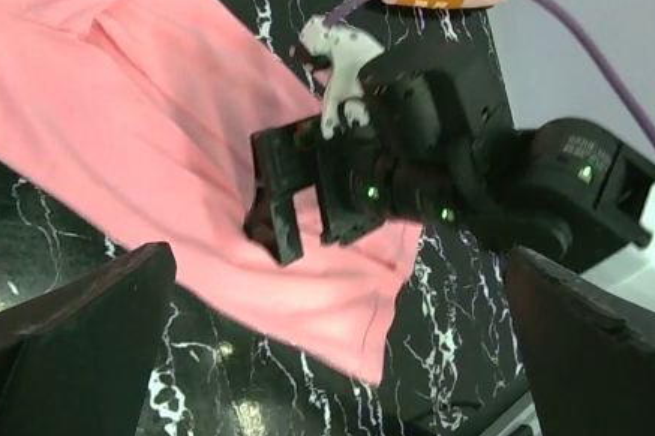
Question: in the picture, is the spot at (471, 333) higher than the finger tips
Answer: No.

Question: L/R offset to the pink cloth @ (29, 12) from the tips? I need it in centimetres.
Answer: Probably 21.4 cm to the left.

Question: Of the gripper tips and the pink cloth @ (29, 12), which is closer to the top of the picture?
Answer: The pink cloth @ (29, 12) is nearer the top of the picture than the gripper tips.

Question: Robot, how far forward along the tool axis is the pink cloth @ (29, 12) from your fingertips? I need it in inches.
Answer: 10.2 in.

